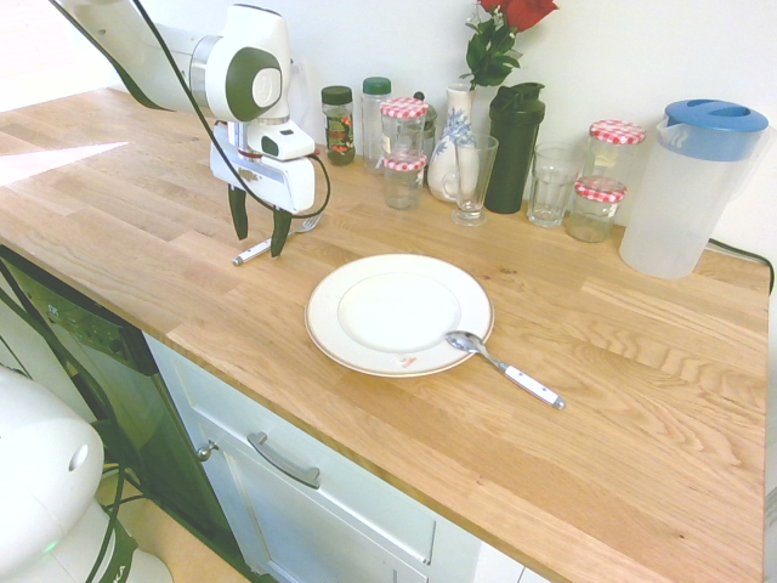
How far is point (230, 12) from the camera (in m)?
0.596
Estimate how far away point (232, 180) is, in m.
0.753
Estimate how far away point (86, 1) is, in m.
0.402
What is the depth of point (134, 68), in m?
0.551
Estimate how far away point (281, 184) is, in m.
0.690
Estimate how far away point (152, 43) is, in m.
0.551
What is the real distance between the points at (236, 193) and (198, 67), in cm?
25.1
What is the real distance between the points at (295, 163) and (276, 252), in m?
0.158
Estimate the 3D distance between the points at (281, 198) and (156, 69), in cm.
22.0
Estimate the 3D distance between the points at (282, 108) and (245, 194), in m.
0.173
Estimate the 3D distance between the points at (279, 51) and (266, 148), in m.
0.124
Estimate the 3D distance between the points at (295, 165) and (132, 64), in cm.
21.9
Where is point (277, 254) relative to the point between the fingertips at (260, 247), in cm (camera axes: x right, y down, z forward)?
3.5, 1.5, -3.0
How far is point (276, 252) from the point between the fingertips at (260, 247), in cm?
5.2
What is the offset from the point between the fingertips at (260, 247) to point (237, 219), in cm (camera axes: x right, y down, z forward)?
-3.6, -4.5, -0.9
